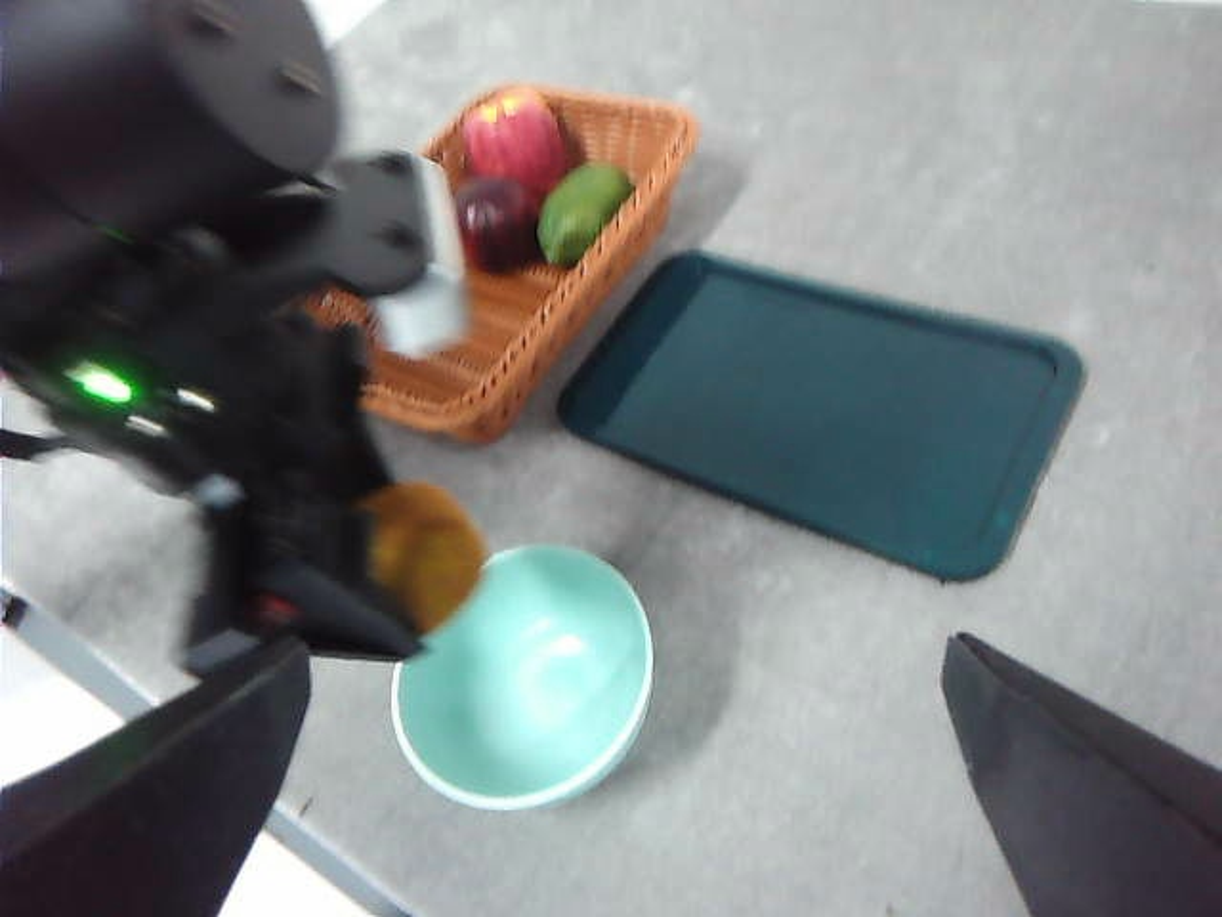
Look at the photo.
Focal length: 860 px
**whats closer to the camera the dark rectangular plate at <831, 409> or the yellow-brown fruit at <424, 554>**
the yellow-brown fruit

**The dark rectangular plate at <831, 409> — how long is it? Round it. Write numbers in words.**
twenty-seven centimetres

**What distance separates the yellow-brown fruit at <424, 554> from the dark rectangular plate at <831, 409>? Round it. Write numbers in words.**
twenty-seven centimetres

